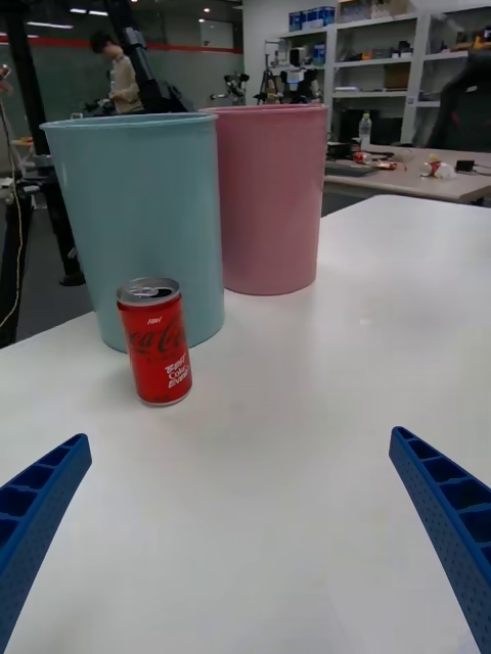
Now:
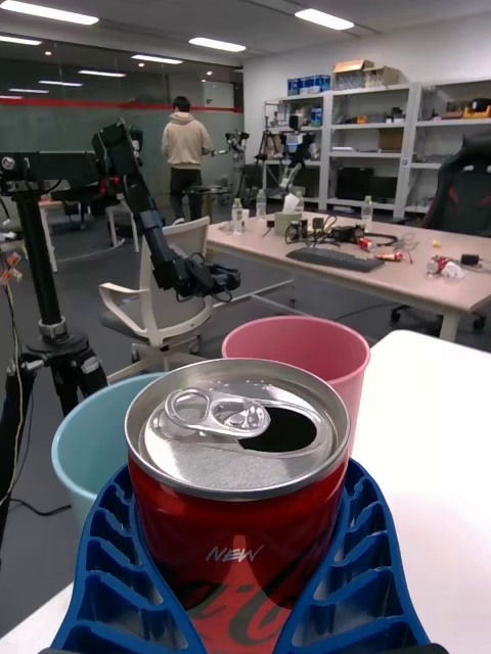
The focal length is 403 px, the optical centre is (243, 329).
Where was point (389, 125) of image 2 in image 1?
[395, 60]
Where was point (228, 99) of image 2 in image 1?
[227, 39]
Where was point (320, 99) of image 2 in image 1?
[323, 34]
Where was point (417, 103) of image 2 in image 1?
[426, 35]
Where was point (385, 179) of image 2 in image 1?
[389, 120]
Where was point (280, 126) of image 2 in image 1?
[281, 66]
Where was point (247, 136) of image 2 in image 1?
[246, 78]
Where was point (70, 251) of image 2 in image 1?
hidden
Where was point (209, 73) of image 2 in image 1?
[206, 9]
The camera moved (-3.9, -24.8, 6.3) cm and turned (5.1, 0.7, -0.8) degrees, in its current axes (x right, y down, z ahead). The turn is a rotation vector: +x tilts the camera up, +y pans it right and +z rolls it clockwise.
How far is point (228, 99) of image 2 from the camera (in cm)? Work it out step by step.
In image 1: (227, 39)
Lens distortion: small
Without the rotation = (227, 39) rotated by (-5.1, -0.7, 0.8) degrees = (227, 90)
Shift in y = 90 - 99 = -9 px, too small to triangulate
Depth ≈ 757.6 cm
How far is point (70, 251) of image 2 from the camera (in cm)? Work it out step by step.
In image 1: hidden, so can't triangulate
Depth ≈ 504.2 cm
